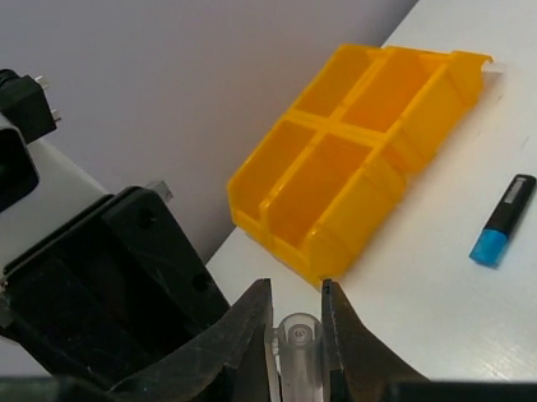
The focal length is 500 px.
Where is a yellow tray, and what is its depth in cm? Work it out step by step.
Pixel: (325, 175)
Edges: (269, 250), (422, 51)
Size in pixels = sqrt((422 - 269)^2 + (250 - 51)^2) = 251 px
Actual size: about 34.3 cm
Distance from the camera = focal length * actual size / size in pixels = 500 * 34.3 / 251 = 68.3 cm
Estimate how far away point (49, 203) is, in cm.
18.7
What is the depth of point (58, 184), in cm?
18.8
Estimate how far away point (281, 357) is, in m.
0.13
